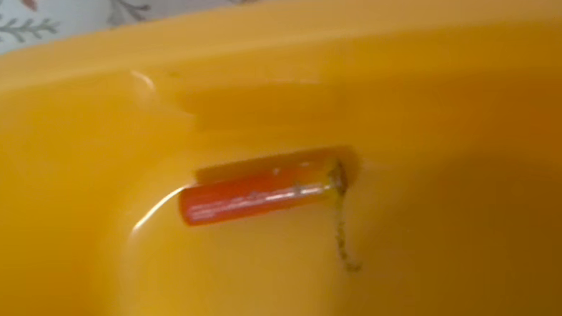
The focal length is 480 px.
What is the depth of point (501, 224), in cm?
11.0
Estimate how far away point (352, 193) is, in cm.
12.1
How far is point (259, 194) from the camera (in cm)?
12.2
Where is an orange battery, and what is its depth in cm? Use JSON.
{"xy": [288, 185], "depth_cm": 12.0}
